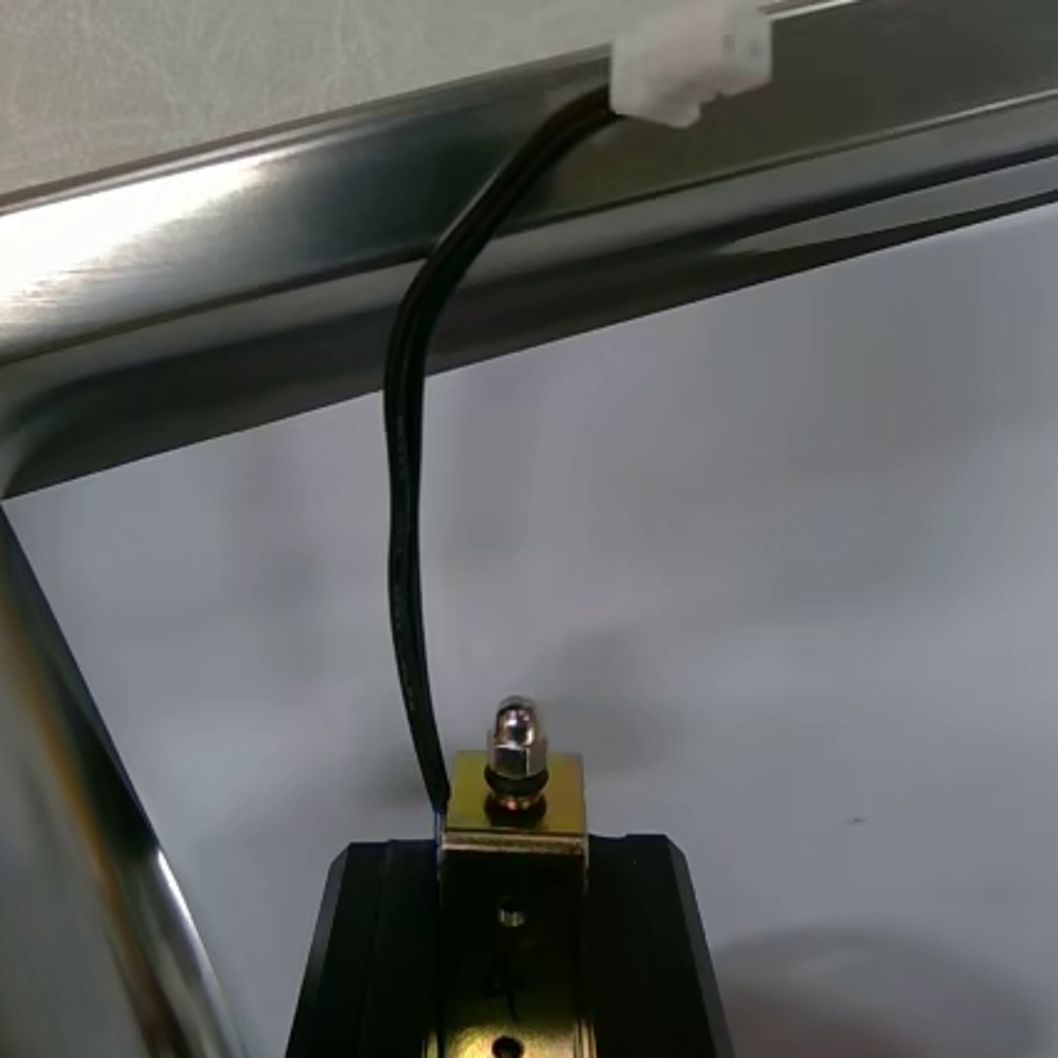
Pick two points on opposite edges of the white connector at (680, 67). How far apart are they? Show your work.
True size ≈ 1.4 cm
Opposite edges: (609, 105), (769, 20)
Size in pixels = √((769 - 609)² + (105 - 20)²) = 181 px
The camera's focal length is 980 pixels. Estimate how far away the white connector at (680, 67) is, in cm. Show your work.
Distance from the camera = focal length × true size / size in pixels = 980 × 1.4 / 181 = 7.6 cm
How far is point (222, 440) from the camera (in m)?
0.10
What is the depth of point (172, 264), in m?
0.07
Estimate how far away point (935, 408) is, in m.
0.11
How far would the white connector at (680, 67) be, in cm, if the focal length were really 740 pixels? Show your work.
Distance from the camera = focal length × true size / size in pixels = 740 × 1.4 / 181 = 5.7 cm
